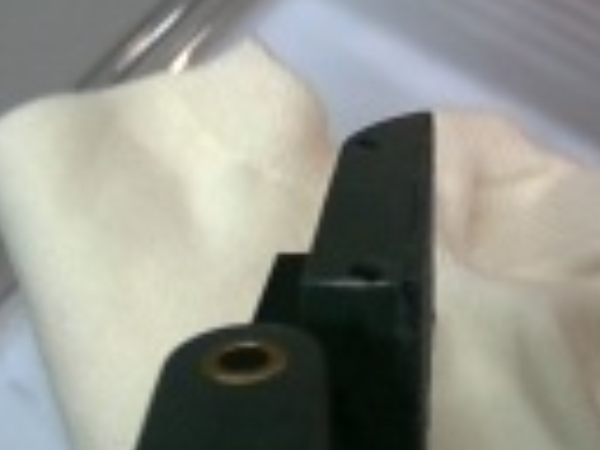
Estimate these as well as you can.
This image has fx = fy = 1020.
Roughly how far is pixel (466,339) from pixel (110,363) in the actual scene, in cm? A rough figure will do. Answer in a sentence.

The direct distance between pixel (466,339) and pixel (110,363) works out to 4 centimeters.

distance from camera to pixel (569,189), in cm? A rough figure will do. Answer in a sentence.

Pixel (569,189) appears at a camera distance of 13 centimeters.

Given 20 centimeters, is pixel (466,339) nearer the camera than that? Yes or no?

Yes

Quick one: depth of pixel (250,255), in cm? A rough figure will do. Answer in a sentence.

From the viewpoint of this photo, pixel (250,255) is 12 centimeters away.

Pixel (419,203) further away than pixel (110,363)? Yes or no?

No

